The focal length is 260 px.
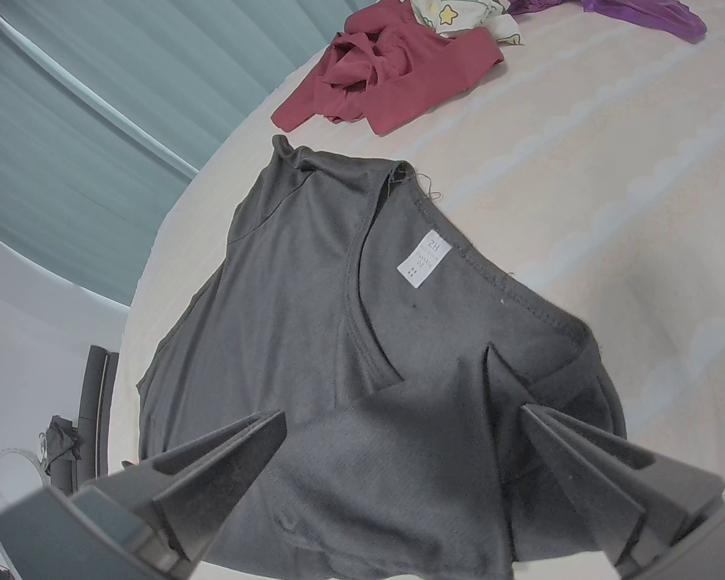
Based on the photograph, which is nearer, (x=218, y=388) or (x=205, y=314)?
(x=218, y=388)

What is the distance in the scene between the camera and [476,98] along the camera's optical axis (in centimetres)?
18.0

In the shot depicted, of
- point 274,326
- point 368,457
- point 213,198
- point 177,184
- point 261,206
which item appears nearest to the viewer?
point 368,457

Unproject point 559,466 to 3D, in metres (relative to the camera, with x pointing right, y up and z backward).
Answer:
(0.058, -0.055, -0.055)

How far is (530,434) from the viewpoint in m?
0.074

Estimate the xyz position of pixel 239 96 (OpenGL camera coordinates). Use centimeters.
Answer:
(-69.6, 102.8, -112.9)

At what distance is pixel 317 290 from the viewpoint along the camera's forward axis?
0.192 metres

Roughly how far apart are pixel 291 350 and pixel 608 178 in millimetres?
234

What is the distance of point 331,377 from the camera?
0.155 metres

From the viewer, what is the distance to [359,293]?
16.6cm

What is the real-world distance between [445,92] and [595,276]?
200mm

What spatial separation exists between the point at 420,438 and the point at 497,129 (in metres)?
0.207

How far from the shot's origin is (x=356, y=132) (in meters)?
0.269

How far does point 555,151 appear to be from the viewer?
12.2 centimetres

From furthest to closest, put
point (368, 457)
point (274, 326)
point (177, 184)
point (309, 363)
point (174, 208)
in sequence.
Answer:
point (177, 184) > point (174, 208) > point (274, 326) > point (309, 363) > point (368, 457)

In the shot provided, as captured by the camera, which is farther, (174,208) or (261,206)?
(174,208)

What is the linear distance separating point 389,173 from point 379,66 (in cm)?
13.6

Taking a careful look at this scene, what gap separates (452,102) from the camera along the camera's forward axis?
0.194 metres

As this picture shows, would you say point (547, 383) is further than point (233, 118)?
No

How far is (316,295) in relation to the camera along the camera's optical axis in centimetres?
19.1

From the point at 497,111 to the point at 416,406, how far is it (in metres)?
0.220

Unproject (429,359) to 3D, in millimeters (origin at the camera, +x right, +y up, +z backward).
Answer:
(34, -35, -124)

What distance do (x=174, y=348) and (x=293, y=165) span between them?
1.016ft
